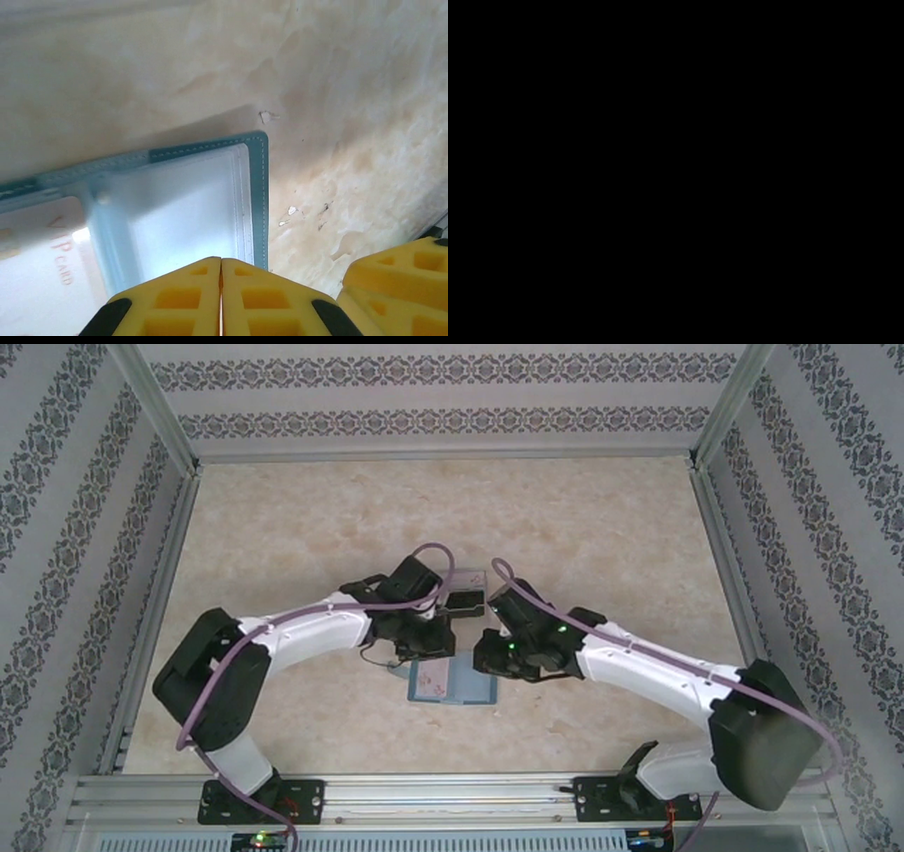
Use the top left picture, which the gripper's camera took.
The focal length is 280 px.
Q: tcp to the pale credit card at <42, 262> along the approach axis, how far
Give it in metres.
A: 0.007 meters.
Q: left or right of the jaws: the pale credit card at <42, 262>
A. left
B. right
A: A.
